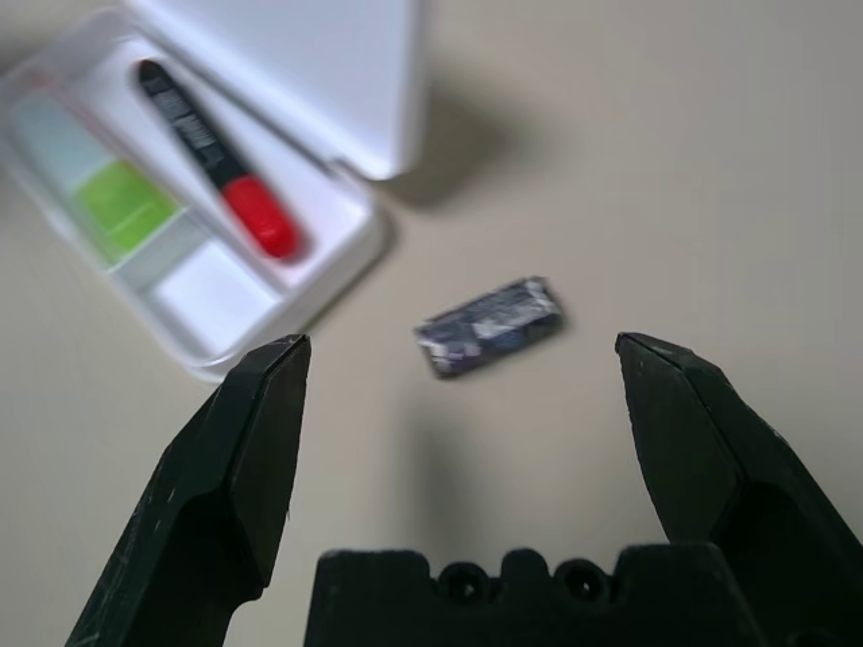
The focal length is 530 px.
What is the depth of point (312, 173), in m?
0.204
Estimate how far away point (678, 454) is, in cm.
9.3
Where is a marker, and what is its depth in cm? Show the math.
Position in the image: (240, 188)
Opposite edges: (203, 168), (229, 148)
Size in pixels = √((229 - 203)² + (168 - 148)²) = 33 px
True size ≈ 1.3 cm
Distance from the camera = focal length × true size / size in pixels = 530 × 1.3 / 33 = 20.9 cm
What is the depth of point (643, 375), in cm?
10.8
